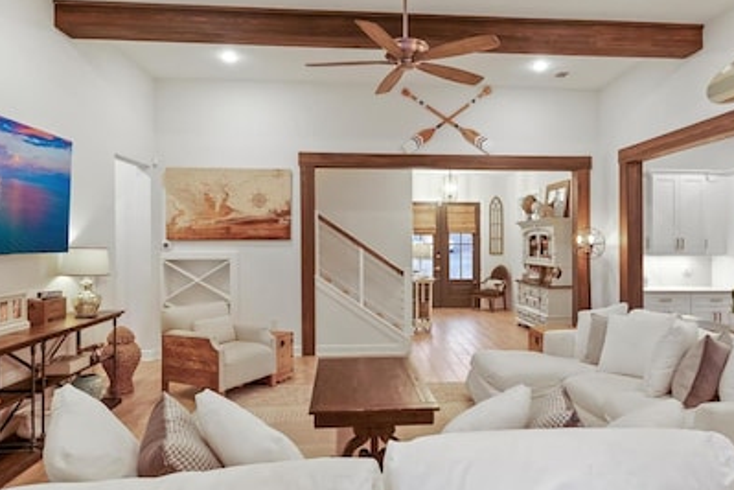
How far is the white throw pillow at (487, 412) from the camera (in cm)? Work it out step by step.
Opposite edges: (444, 426), (529, 421)
Physical size ≈ 27.4 cm
Size in the image = √((529 - 444)² + (426 - 421)²) = 85 px
Focal length ≈ 600 px
Depth = focal length × physical size / size in the image = 600 × 27.4 / 85 = 193.4 cm
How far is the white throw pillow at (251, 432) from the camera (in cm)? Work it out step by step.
Opposite edges: (195, 394), (297, 460)
Physical size ≈ 35.1 cm
Size in the image = √((297 - 195)² + (460 - 394)²) = 121 px
Depth = focal length × physical size / size in the image = 600 × 35.1 / 121 = 174.0 cm
